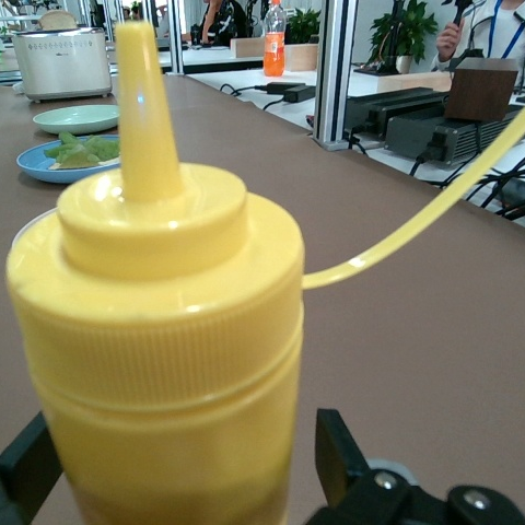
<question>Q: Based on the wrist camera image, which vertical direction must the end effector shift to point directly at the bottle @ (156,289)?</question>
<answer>Up</answer>
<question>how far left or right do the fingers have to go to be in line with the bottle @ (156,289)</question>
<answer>0.1 centimetres to the left</answer>
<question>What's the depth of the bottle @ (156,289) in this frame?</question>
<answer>About 7.1 centimetres</answer>
